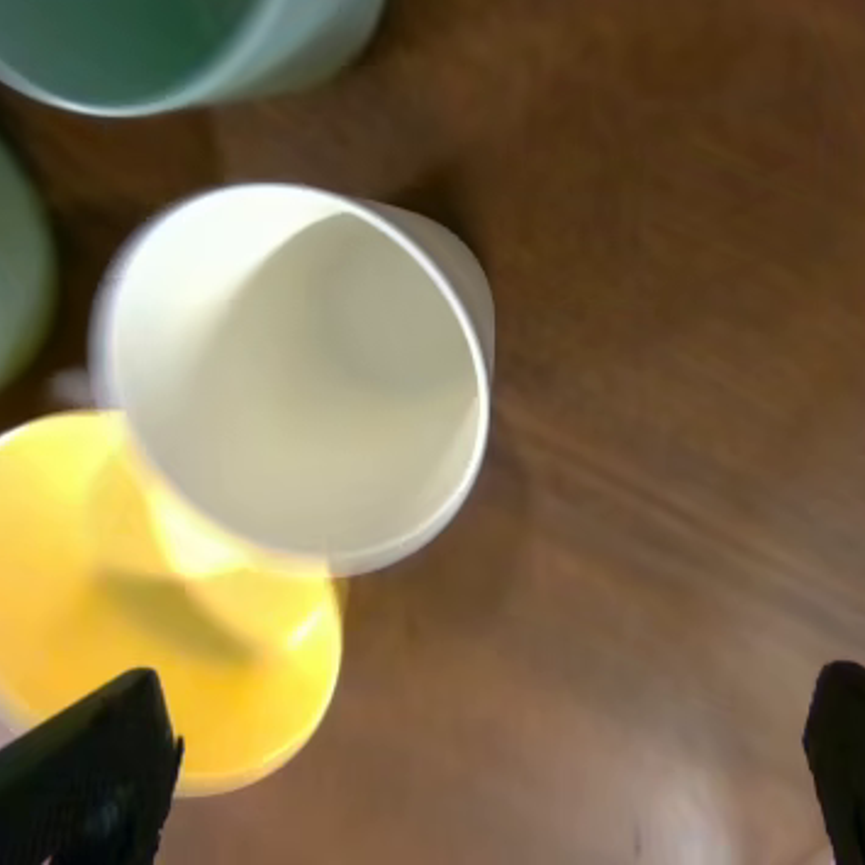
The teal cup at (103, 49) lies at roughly 16.3 cm from the camera.
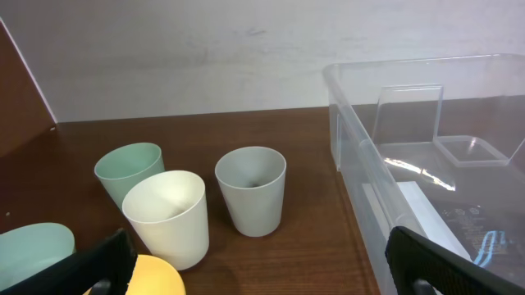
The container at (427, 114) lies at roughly 42.5 cm from the camera.
